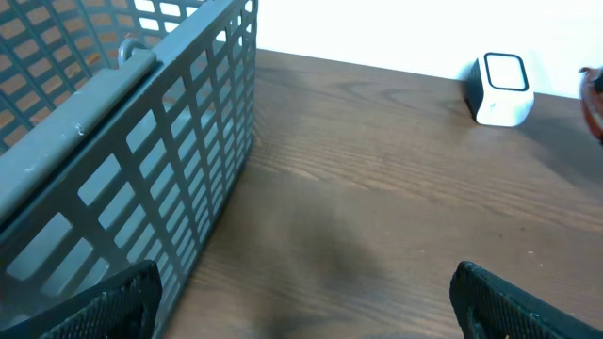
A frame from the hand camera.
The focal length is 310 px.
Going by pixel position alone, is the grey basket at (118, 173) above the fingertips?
Yes
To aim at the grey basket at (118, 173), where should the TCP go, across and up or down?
93mm left, then 3mm up
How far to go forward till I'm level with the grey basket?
Approximately 66mm
